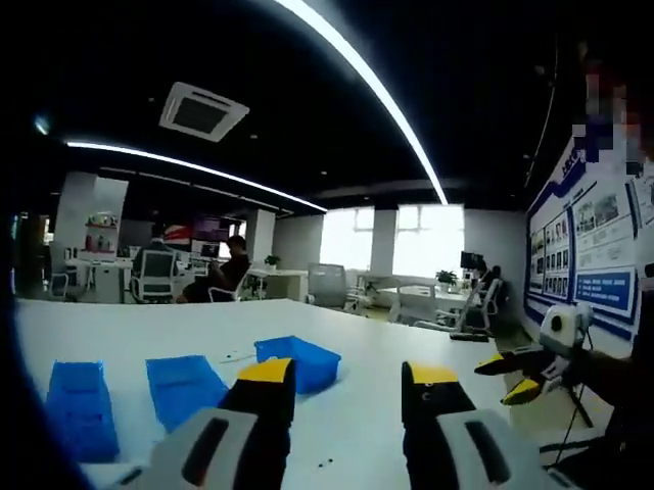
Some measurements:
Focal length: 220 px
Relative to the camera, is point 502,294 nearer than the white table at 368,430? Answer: Nope.
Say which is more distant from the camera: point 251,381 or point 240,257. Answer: Point 240,257.
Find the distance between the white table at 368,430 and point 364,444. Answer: Approximately 0.03 metres.
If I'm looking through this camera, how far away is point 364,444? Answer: Approximately 0.22 metres.
